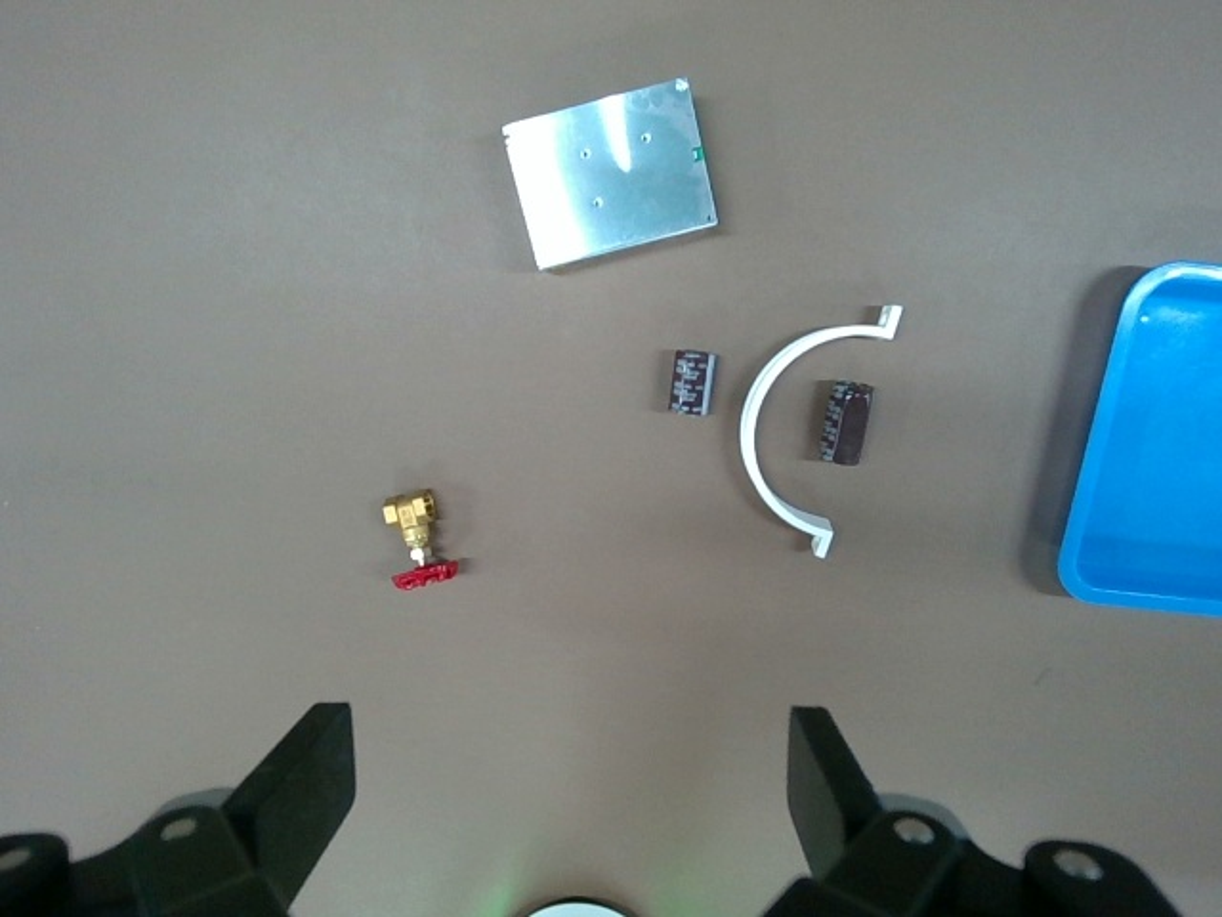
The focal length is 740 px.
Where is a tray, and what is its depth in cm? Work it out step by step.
Position in the image: (1142, 533)
Edge pixels: (1139, 281), (1139, 606)
Size in the image = 606 - 281 = 325 px
Physical size ≈ 25.0 cm
Distance = focal length * physical size / size in the image = 740 * 25.0 / 325 = 56.9 cm
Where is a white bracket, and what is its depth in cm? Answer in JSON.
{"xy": [816, 526], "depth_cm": 57.4}
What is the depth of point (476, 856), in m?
0.677
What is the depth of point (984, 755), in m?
0.646
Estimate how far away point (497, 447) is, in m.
0.592
